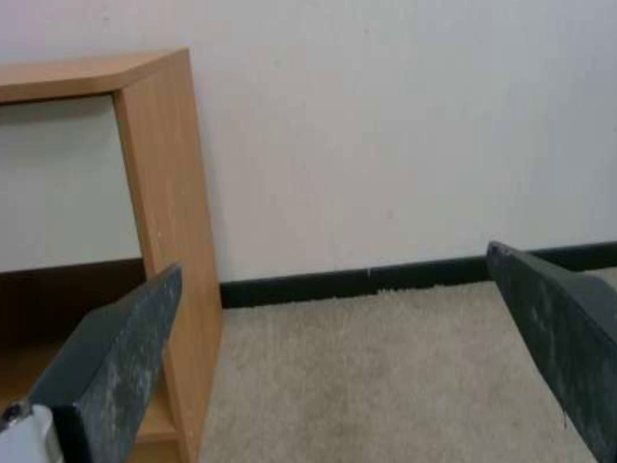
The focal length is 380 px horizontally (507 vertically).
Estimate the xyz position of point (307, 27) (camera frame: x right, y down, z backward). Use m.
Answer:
(-0.001, -0.301, -0.743)

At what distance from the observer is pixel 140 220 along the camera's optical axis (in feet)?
1.488

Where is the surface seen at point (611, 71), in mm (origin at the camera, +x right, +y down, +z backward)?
(662, -263, -823)

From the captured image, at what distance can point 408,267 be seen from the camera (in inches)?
36.83

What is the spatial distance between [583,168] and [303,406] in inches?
30.43

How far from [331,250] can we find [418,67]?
0.357 meters

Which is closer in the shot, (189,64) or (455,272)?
(189,64)

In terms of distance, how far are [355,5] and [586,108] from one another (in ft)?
1.830

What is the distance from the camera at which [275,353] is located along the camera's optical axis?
31.22 inches

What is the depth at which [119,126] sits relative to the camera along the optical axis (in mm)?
419

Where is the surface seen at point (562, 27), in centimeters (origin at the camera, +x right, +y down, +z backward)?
(53.0, -32.0, -78.6)

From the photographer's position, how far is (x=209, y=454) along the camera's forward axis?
608 mm

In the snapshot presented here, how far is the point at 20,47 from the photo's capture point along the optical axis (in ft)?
2.317

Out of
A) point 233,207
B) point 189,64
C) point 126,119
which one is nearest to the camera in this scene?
point 126,119

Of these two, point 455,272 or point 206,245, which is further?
point 455,272

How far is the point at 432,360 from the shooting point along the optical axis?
2.495 feet

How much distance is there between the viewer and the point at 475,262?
0.951 m

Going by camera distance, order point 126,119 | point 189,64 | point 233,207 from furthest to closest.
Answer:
point 233,207 > point 189,64 > point 126,119

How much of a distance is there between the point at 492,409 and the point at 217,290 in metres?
0.562

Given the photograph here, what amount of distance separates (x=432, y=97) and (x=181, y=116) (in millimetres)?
514

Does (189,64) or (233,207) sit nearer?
(189,64)

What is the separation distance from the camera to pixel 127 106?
0.419 m

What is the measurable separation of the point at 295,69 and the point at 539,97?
0.537m
